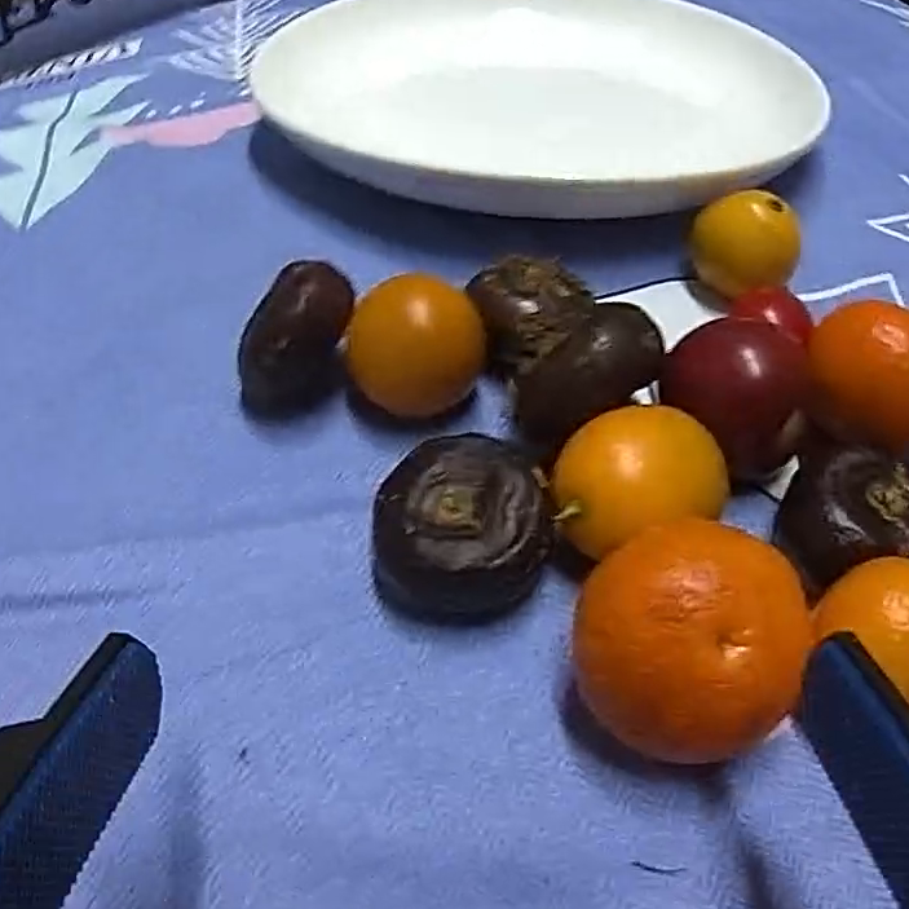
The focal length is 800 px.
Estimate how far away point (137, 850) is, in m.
0.130
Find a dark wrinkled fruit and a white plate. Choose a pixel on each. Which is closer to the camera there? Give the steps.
Dark wrinkled fruit: at (464, 520), depth ~ 16.5 cm
White plate: at (486, 93), depth ~ 35.6 cm
Comparison: 16.5 < 35.6
Closer to the camera: dark wrinkled fruit
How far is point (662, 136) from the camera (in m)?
0.327
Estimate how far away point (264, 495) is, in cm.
19.5
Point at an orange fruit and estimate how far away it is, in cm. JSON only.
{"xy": [695, 636], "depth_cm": 12.6}
